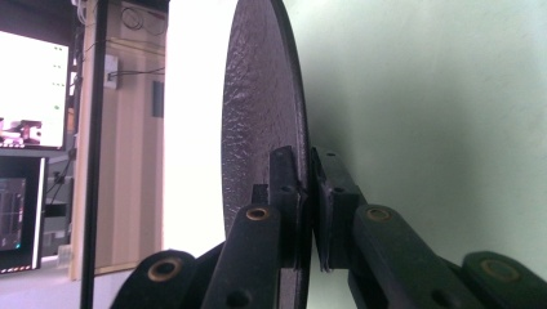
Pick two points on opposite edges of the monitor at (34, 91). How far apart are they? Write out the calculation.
Real span ≈ 59.6 cm
Endpoints: (34, 39), (34, 148)
Apparent span = 148 - 39 = 109 px
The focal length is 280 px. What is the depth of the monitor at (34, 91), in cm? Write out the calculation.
Depth = focal length × real span / apparent span = 280 × 59.6 / 109 = 153.1 cm
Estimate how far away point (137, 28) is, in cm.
158.6
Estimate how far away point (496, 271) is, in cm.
5.5
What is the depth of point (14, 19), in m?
1.452
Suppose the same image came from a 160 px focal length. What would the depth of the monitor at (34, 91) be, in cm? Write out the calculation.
Depth = focal length × real span / apparent span = 160 × 59.6 / 109 = 87.5 cm
